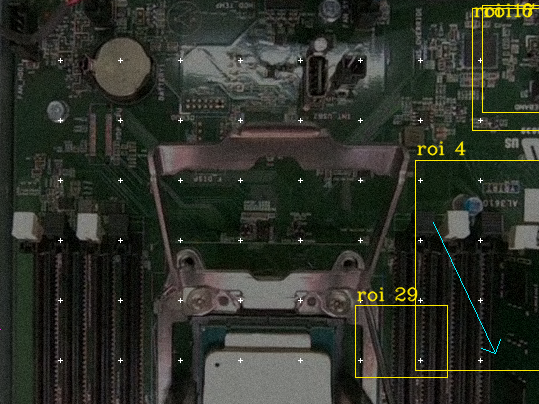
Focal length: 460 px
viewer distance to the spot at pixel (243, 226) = 16.0 cm.
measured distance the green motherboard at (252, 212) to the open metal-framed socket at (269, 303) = 3.2 cm.
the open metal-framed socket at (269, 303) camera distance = 15.3 cm.
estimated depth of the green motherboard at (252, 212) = 16.1 cm.
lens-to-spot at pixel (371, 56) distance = 16.5 cm.
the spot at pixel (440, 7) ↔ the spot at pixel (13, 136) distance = 15.7 cm.
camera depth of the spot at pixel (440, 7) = 16.7 cm.
